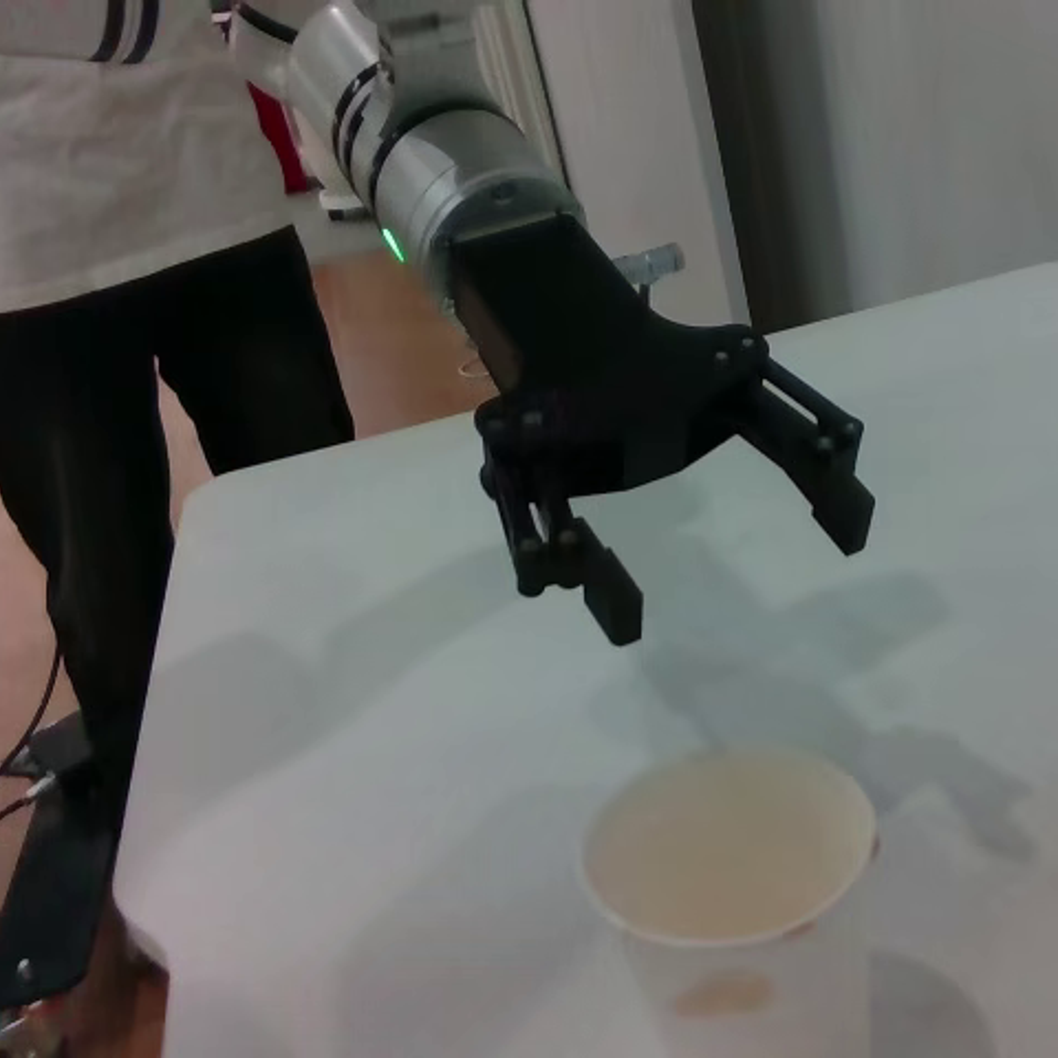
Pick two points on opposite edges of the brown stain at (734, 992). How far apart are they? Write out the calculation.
Real span ≈ 2.3 cm
Endpoints: (678, 998), (773, 989)
Span in pixels = √((773 − 678)² + (998 − 989)²) = 95 px
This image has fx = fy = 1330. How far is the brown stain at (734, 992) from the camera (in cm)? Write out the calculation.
Distance = focal length × real span ÷ span in pixels = 1330 × 2.3 ÷ 95 = 32.2 cm
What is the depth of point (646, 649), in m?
0.60
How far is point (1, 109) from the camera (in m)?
1.04
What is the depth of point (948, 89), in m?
1.21
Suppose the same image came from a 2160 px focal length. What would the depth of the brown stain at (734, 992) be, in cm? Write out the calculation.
Distance = focal length × real span ÷ span in pixels = 2160 × 2.3 ÷ 95 = 52.3 cm
